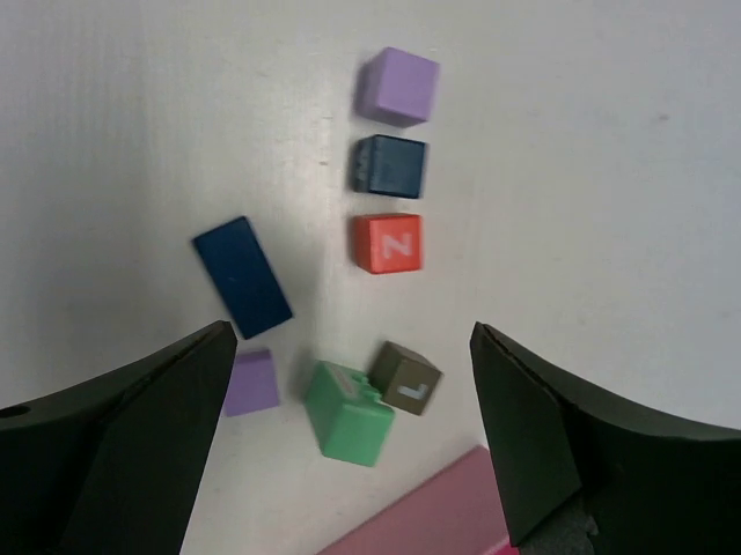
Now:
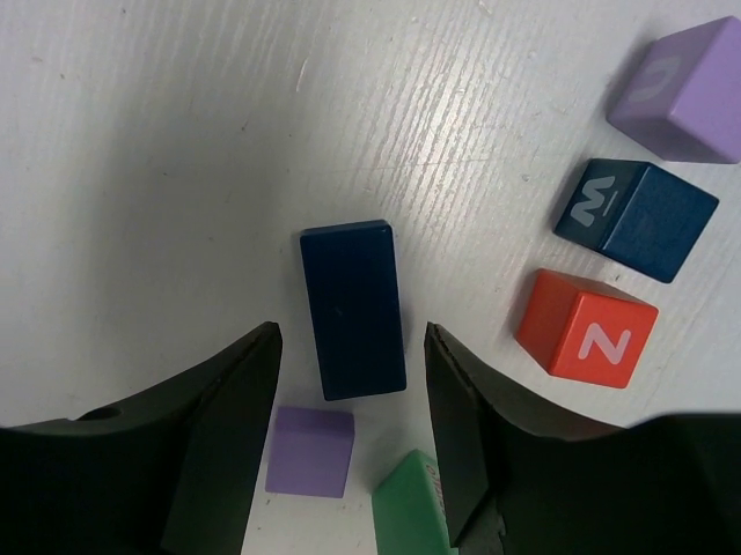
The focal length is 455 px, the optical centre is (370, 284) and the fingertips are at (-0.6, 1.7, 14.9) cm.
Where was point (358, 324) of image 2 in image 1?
[247, 282]
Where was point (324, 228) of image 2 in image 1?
[207, 230]
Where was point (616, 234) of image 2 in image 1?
[379, 179]
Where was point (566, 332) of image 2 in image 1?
[372, 246]
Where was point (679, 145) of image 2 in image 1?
[398, 119]
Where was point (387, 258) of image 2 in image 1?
[250, 236]
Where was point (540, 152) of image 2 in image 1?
[325, 145]
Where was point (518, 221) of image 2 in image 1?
[328, 190]
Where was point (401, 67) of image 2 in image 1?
[219, 120]
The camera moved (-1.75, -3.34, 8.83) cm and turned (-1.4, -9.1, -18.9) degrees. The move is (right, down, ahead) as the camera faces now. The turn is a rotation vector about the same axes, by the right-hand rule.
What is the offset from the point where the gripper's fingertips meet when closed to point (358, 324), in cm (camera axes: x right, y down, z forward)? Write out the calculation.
Same point in image 1: (247, 282)
Lens distortion: small
Corrected for the turn = (247, 282) rotated by (1.4, 9.1, 18.9) degrees = (329, 244)
Shift in y = 244 - 324 = -80 px
Pixels from centre = 244 - 284 = -40 px
Depth = (focal length * move down - pixels from centre * move ahead) / shift = (455 * (-3.34) - (-40) * 8.83) / (-80) = (-1519.7 - (-353.2)) / (-80) = -1166.5 / (-80) = 14.6 cm
Right of the camera = (x - centre x) * depth / focal length = (358 - 370) * 14.6 / 455 = -0.4 cm
Down from the camera = (y - centre y) * depth / focal length = (324 - 284) * 14.6 / 455 = 1.3 cm
Offset = (right, down, depth) - fingertips = (-0.4, 1.3, 14.6) - (-0.6, 1.7, 14.9) = (0.2, -0.4, -0.3) cm
Would closing now pinch that exact spot? yes
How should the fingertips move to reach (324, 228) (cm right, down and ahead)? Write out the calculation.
Same point in image 1: (207, 230)
Lens distortion: small
Corrected for the turn = (207, 230) rotated by (1.4, 9.1, 18.9) degrees = (310, 184)
Shift in y = 184 - 228 = -44 px
Pixels from centre = 184 - 284 = -100 px
Depth = (focal length * move down - pixels from centre * move ahead) / shift = (455 * (-3.34) - (-100) * 8.83) / (-44) = (-1519.7 - (-883)) / (-44) = -636.7 / (-44) = 14.5 cm
Right of the camera = (x - centre x) * depth / focal length = (324 - 370) * 14.5 / 455 = -1.5 cm
Down from the camera = (y - centre y) * depth / focal length = (228 - 284) * 14.5 / 455 = -1.8 cm
Offset = (right, down, depth) - fingertips = (-1.5, -1.8, 14.5) - (-0.6, 1.7, 14.9) = (-0.9, -3.5, -0.4) cm
Would closing now pinch that exact spot? no
